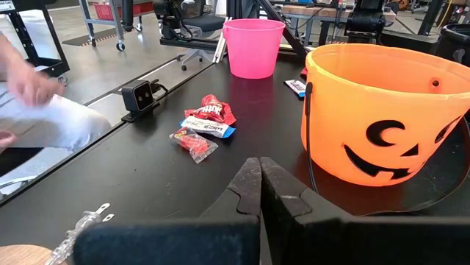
To centre the orange bucket at x=385, y=112, which direction would be productive to pan, right or left? -> right
Suppose the gripper grabbed at its current spot and missed the red candy packet at x=200, y=146; from the camera's view, was the red candy packet at x=200, y=146 to the right or left of the miss? -> left
